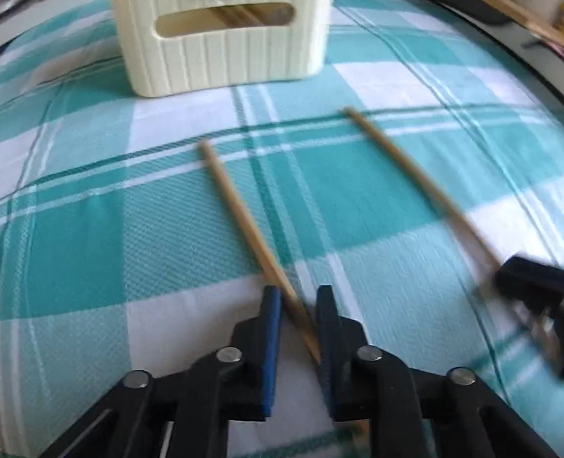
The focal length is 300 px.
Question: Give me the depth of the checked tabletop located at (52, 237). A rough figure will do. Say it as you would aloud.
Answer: Fourteen centimetres

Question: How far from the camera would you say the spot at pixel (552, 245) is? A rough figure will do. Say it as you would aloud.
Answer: Fifteen centimetres

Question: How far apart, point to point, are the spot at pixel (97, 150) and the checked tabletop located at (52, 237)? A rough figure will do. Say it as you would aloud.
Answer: Seven centimetres

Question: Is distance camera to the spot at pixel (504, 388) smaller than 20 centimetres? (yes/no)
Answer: Yes

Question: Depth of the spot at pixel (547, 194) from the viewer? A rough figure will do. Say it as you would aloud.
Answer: Seventeen centimetres

